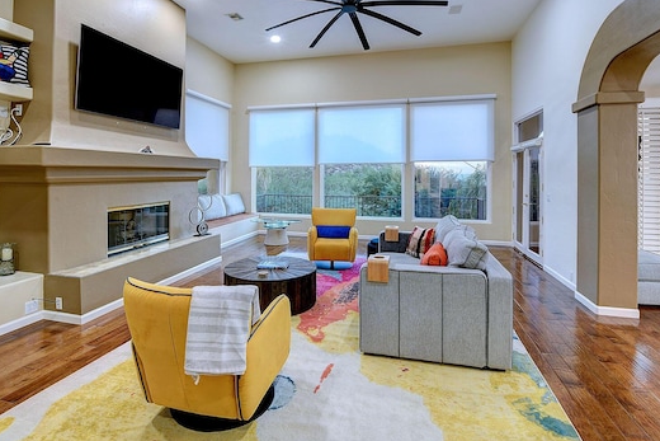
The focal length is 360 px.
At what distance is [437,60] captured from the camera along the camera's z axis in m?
7.29

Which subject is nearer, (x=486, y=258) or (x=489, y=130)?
(x=486, y=258)

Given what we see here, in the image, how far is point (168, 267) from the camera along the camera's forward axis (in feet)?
15.4

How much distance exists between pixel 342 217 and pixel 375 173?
259cm

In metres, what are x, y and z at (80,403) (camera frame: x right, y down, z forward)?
(-1.56, 1.14, 2.26)

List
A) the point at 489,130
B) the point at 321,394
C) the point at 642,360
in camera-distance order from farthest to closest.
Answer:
the point at 489,130 > the point at 642,360 > the point at 321,394

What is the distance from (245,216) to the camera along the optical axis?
8.16 m

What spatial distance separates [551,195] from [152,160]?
5352 millimetres

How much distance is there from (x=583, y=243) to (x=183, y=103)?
5.71 metres

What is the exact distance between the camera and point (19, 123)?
3.61 m

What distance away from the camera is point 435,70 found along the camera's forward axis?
288 inches

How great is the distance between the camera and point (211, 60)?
733 cm

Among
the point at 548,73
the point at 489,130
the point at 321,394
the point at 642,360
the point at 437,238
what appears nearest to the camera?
the point at 321,394

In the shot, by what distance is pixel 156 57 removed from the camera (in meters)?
4.85

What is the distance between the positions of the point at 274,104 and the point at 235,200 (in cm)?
236

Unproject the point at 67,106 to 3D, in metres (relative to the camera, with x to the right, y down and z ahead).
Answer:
(-2.78, -1.21, 3.72)

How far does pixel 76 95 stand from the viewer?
12.3 ft

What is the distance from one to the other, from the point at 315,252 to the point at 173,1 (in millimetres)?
4329

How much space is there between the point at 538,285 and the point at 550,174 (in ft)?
5.23

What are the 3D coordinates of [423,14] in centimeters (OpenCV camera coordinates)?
(150, -332, 578)

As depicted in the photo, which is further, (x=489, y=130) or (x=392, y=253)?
(x=489, y=130)

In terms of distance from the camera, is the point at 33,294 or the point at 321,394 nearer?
the point at 321,394

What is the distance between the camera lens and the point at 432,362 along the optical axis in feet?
9.23
